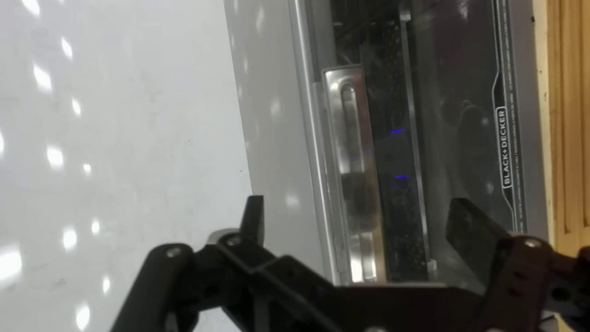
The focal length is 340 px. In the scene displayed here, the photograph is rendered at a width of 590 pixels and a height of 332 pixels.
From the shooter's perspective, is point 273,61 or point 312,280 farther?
point 273,61

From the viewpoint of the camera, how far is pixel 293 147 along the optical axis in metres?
0.27

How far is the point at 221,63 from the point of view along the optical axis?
27.25 inches

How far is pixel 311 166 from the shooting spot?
24.3 centimetres

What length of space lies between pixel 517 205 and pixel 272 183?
8.25 inches

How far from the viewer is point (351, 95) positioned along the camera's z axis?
22.3cm

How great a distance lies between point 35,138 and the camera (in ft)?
2.00

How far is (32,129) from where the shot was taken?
609mm

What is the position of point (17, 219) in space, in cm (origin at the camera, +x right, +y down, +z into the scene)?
(-49.6, 9.3, 60.8)

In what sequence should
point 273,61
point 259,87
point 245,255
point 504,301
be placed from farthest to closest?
1. point 259,87
2. point 273,61
3. point 245,255
4. point 504,301

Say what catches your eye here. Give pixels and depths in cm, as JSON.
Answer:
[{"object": "shiny metal handle", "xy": [352, 134], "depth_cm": 22.8}]

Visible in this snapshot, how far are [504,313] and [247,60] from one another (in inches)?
12.61

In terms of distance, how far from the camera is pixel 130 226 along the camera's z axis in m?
0.66

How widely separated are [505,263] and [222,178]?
2.097 ft

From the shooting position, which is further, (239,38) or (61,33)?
(61,33)

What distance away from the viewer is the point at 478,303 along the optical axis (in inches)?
3.37

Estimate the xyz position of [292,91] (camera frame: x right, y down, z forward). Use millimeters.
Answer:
(-2, -57, 252)

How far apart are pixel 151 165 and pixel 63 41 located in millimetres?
270
